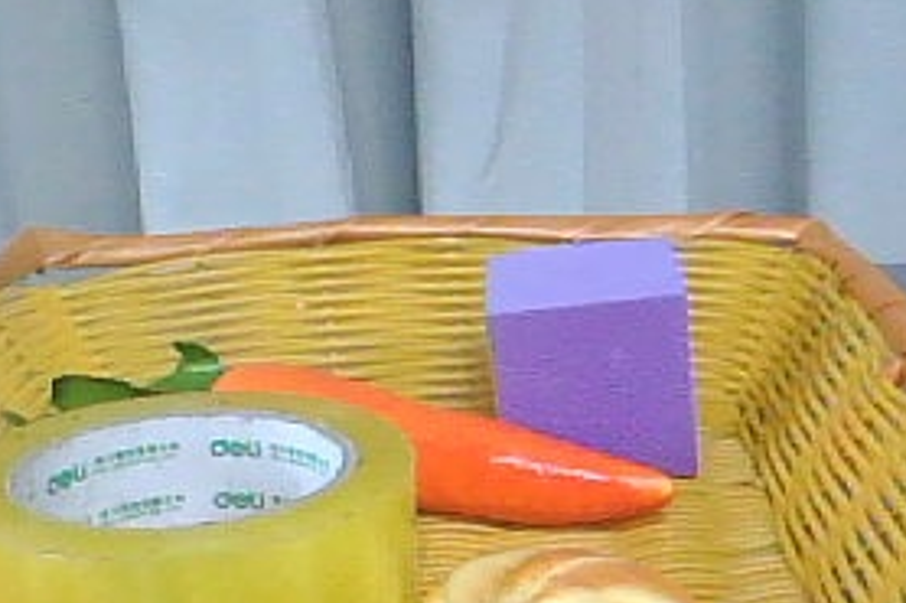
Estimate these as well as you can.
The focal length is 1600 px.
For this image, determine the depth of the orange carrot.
454 millimetres.
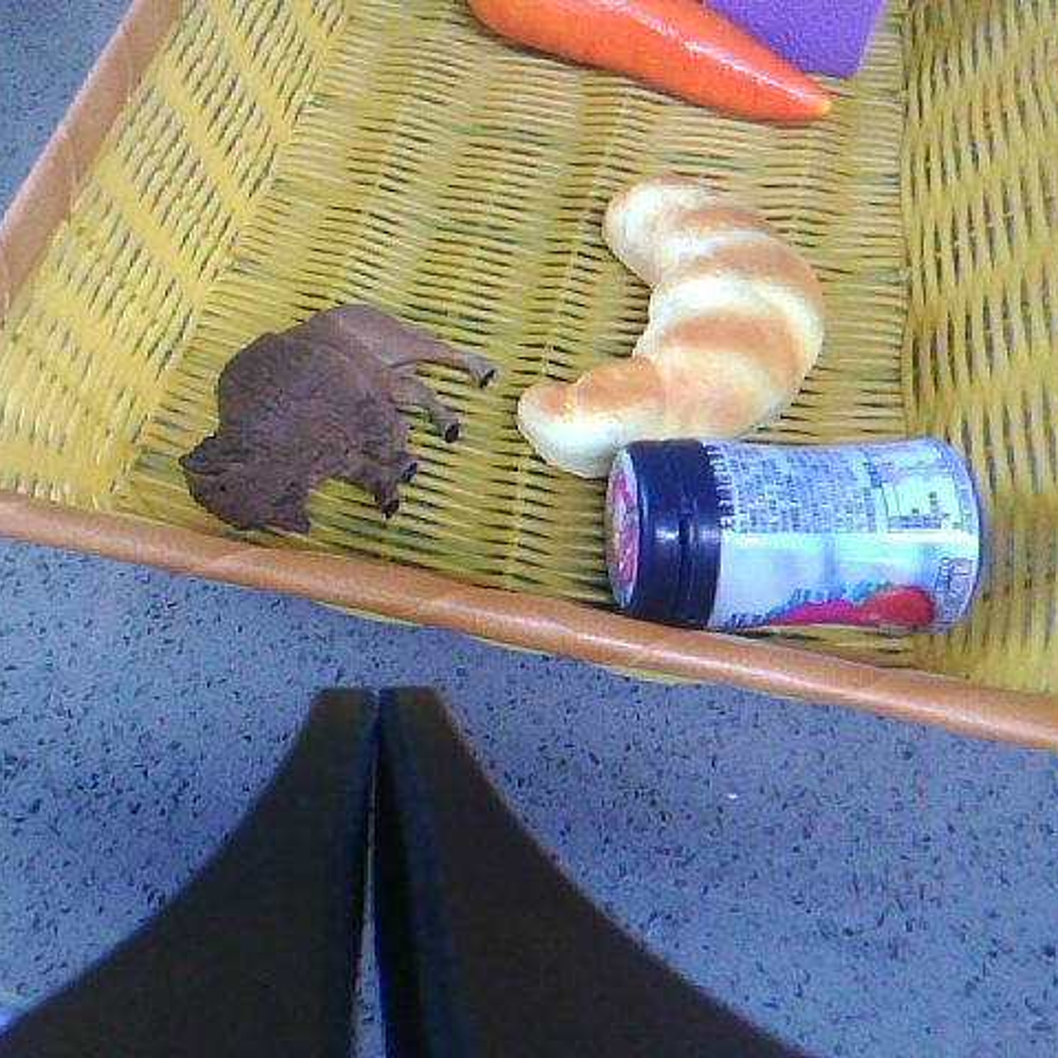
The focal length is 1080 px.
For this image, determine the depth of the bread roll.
294 millimetres.
